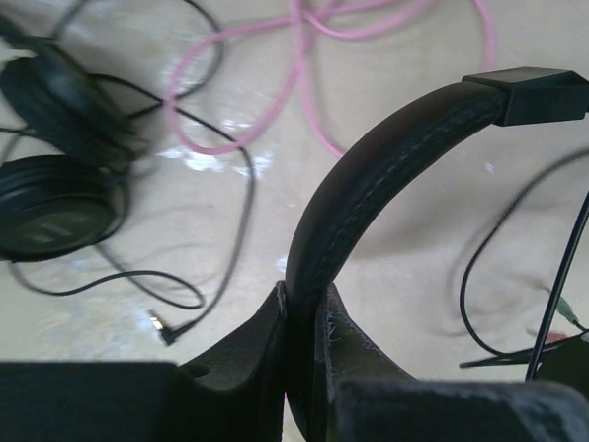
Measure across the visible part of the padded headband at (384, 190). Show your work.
Actual size ≈ 8.6 cm
Endpoints: (287, 262), (550, 69)
Size in pixels = √((550 − 287)² + (262 − 69)²) = 326 px
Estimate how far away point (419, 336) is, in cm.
31.5
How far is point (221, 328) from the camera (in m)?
0.306
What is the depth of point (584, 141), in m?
0.287
